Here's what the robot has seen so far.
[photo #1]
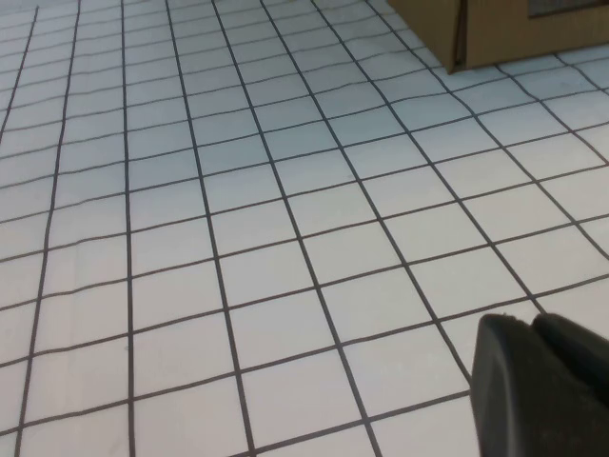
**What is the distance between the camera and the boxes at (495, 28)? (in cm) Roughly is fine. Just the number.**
43

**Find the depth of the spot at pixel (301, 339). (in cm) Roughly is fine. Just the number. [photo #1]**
28

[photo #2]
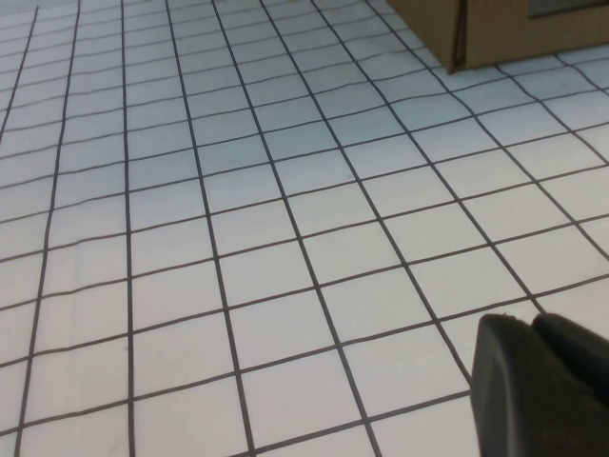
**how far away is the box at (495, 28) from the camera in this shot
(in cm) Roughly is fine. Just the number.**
43

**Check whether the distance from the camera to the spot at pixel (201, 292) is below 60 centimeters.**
Yes

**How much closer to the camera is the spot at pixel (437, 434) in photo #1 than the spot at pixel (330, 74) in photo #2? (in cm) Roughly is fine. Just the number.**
24

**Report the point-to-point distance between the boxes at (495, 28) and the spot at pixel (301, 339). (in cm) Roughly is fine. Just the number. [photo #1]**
29

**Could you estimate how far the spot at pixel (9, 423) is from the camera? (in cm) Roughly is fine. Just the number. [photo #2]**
27

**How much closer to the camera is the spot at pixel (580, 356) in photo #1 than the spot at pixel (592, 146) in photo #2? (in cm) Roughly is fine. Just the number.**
27

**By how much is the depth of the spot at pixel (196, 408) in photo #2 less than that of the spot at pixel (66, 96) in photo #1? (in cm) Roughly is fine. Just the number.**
25

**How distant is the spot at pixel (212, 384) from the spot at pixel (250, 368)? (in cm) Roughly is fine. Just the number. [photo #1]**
2

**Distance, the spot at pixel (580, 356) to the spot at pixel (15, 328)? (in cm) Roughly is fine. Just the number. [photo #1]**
29

